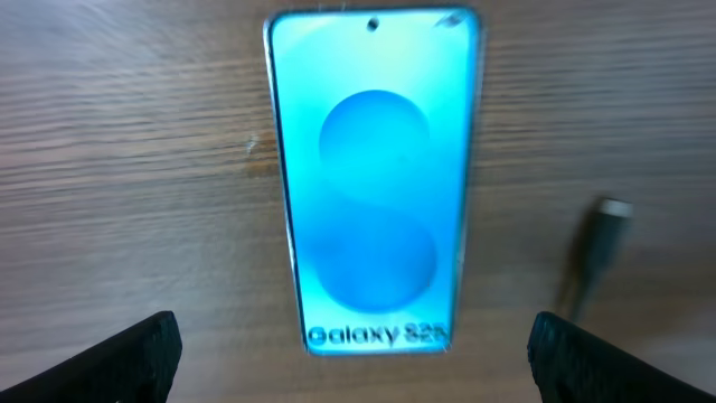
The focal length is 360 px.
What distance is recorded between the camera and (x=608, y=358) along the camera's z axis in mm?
69

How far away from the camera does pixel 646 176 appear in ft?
0.50

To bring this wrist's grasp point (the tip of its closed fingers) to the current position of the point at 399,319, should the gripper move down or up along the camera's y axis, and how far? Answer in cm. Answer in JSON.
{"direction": "down", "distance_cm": 2.0}

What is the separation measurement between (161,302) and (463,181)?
0.15 meters

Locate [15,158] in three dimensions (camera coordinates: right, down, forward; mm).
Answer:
(-134, -17, 140)

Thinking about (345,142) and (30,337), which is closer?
(345,142)

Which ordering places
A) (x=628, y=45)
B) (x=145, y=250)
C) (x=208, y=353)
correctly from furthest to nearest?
(x=208, y=353)
(x=145, y=250)
(x=628, y=45)

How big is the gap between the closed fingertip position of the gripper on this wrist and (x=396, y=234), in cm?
6.0

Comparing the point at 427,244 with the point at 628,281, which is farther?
the point at 628,281

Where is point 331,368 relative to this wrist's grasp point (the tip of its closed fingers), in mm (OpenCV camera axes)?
(-14, 53, 92)

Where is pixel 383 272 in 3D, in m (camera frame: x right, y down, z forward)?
(0.010, 0.031, 0.156)

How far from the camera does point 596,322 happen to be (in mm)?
184

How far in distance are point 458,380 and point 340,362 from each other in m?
0.07

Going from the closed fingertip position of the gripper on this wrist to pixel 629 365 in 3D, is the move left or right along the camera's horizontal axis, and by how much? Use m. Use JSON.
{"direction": "right", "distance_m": 0.050}

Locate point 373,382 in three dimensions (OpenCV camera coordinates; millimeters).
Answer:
(7, 96, 193)

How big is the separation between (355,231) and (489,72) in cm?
8.0

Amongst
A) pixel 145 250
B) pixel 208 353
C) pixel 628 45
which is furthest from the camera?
pixel 208 353

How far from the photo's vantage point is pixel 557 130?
144 millimetres

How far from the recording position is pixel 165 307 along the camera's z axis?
0.17 metres

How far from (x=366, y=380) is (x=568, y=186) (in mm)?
138

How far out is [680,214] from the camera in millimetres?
162

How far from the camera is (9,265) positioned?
15.7cm

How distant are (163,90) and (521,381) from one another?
0.732 feet

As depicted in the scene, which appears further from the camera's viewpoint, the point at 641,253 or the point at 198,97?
the point at 641,253

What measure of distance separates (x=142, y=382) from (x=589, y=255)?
0.18m

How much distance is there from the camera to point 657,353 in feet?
0.64

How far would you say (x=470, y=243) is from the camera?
162mm
